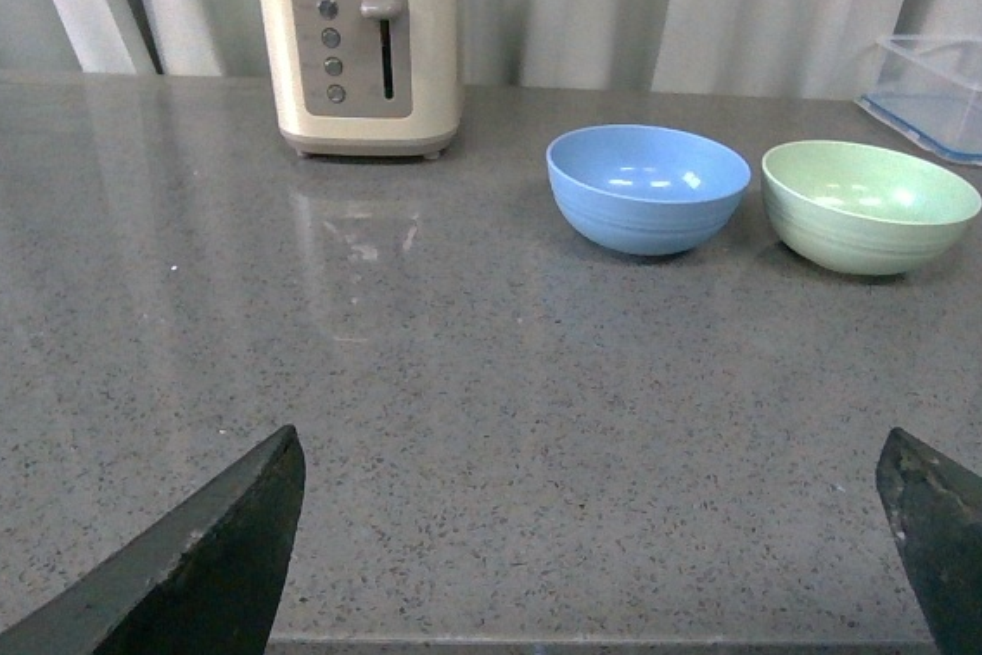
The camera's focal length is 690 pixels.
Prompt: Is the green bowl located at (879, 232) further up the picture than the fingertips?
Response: Yes.

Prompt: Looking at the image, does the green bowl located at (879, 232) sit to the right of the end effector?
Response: Yes.

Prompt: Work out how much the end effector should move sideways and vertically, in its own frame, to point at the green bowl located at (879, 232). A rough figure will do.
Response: In the gripper frame, pointing the fingers straight at the green bowl located at (879, 232) calls for a shift of 20 centimeters to the right and 9 centimeters down.

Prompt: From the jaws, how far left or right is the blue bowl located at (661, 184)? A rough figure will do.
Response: The lateral move that lines the hand up with the blue bowl located at (661, 184) is 9 centimeters to the right.

